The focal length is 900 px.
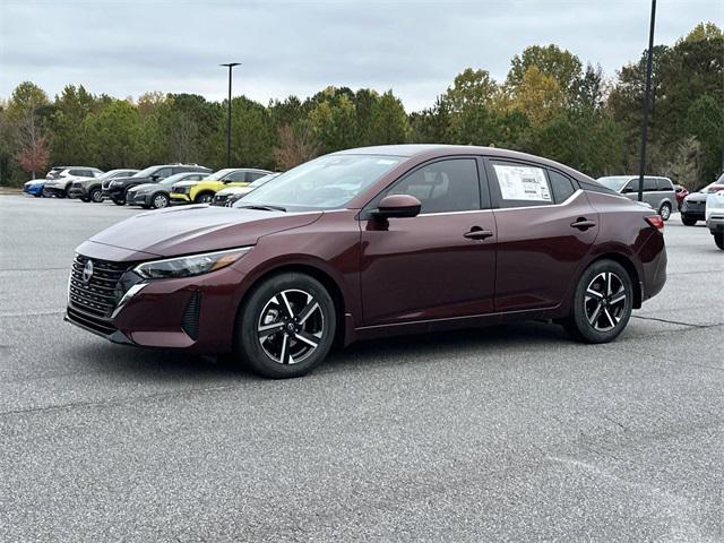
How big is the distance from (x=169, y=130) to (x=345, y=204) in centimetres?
6484

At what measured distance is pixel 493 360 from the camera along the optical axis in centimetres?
672

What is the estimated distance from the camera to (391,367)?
6.40 meters

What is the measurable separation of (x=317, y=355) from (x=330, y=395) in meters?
0.49

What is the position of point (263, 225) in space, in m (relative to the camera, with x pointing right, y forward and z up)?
(-0.64, 5.87, 0.30)

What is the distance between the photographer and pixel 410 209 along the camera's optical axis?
20.1 feet

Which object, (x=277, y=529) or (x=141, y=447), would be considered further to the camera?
(x=141, y=447)

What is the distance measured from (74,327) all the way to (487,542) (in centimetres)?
509

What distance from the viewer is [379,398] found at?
18.0 feet

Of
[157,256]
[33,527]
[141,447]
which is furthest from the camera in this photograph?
[157,256]

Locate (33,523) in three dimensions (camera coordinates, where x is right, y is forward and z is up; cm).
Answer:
(-127, 349, -97)

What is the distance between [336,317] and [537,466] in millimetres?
2169

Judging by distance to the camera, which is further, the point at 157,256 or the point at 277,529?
the point at 157,256

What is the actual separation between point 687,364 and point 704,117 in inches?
2272

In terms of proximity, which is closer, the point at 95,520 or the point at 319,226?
the point at 95,520

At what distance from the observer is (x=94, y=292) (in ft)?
19.3

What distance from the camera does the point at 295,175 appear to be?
7.19 meters

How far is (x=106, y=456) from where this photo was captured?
14.1 feet

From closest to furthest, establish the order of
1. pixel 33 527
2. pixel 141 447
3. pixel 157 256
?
pixel 33 527, pixel 141 447, pixel 157 256

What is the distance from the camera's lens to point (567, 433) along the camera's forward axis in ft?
16.0

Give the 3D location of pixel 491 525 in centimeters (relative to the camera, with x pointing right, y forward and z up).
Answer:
(51, 358, -101)

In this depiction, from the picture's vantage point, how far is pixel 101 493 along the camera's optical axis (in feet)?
12.5

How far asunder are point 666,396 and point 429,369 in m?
1.59
